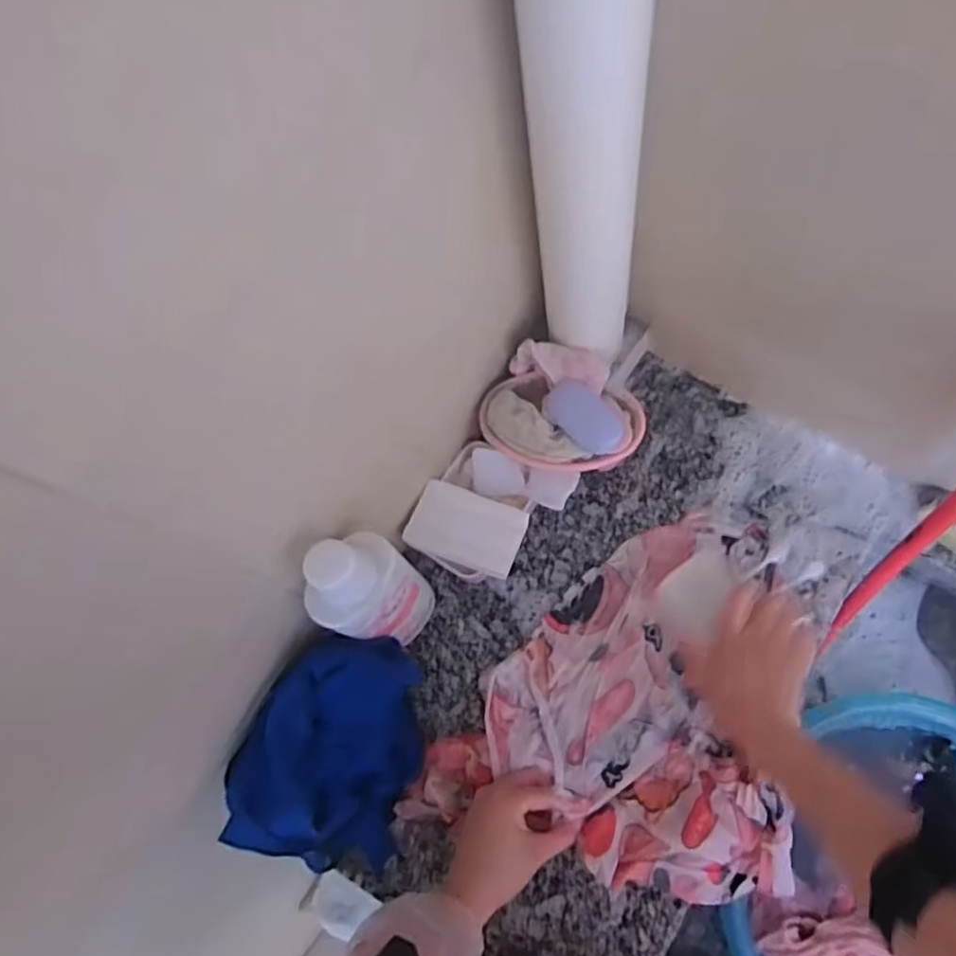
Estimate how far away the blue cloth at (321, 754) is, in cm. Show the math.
Endpoints: (323, 635), (321, 872)
True span ≈ 20.4 cm
Apparent span = √((323 − 321)² + (872 − 635)²) = 237 px
Focal length ≈ 690 px
Depth = focal length × true span / apparent span = 690 × 20.4 / 237 = 59.4 cm
